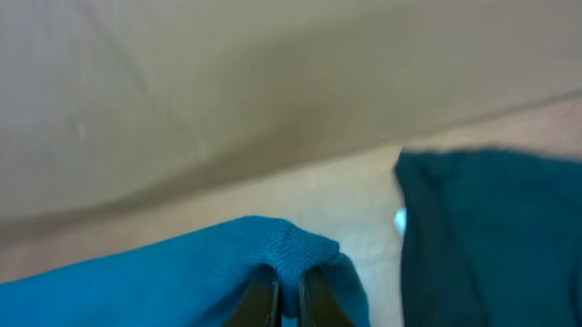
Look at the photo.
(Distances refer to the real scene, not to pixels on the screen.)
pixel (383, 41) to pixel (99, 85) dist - 295 mm
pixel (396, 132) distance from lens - 474 mm
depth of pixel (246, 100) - 350 mm
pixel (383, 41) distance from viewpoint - 316 mm
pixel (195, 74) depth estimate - 303 mm
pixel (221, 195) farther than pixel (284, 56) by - 194 mm
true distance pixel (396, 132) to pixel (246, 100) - 256 mm
